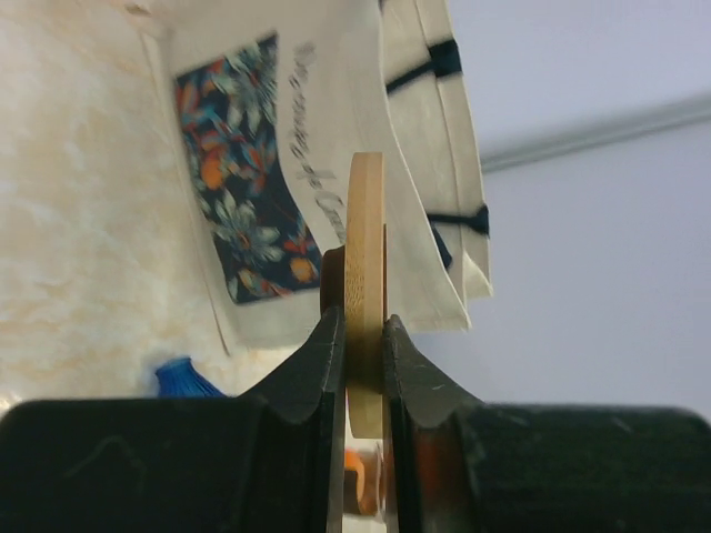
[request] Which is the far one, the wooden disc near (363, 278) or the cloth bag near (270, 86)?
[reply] the cloth bag
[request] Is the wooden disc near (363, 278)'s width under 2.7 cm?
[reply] yes
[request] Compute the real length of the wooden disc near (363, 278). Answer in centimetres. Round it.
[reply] 9 cm
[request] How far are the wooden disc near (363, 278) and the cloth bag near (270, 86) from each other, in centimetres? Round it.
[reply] 27 cm
